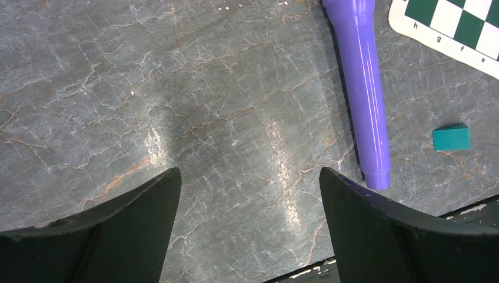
the green-and-white checkered board at pixel [452, 25] lateral displacement	24.2 centimeters right
the purple cylinder at pixel [351, 13] left/right of gripper	Right
